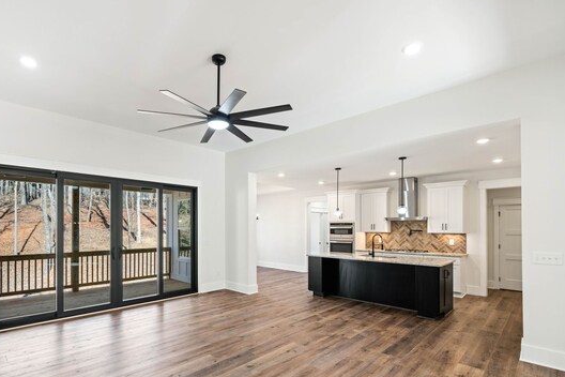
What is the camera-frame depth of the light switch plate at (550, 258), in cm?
302.3
